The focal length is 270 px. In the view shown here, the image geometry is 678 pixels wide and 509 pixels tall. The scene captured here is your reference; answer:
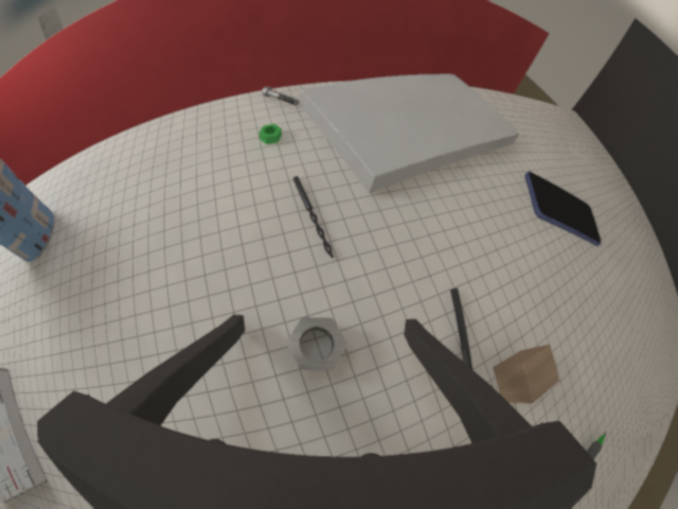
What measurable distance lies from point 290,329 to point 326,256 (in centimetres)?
5.9

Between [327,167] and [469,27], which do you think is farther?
[469,27]

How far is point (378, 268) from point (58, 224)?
1.095 ft

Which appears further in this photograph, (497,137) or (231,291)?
(497,137)

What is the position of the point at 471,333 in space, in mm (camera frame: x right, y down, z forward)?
(102, 61, 181)

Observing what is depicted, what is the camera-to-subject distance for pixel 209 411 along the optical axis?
0.453 ft

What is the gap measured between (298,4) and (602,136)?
2.606 feet

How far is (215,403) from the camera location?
0.141 meters

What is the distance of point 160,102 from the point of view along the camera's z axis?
0.389m

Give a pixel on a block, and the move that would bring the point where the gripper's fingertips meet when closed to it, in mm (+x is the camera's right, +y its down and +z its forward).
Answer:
[527, 374], offset (137, 37, -21)

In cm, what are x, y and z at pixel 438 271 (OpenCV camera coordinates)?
(7.8, 1.4, 19.9)

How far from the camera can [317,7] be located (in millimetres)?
335

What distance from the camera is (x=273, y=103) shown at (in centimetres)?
26.3

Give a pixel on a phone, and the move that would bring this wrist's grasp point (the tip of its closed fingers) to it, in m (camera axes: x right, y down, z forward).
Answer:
(561,208), offset (0.290, -0.102, 0.092)

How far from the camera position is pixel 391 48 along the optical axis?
1.500ft

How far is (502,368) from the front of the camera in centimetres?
16.0

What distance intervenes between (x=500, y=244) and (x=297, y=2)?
0.496 meters

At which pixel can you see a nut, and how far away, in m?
[322,325], 0.156 m

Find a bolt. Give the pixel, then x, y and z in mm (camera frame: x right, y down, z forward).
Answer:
[279, 97], at (-67, -176, 257)

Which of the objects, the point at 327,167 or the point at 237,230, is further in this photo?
the point at 327,167

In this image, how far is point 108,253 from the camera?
0.556ft
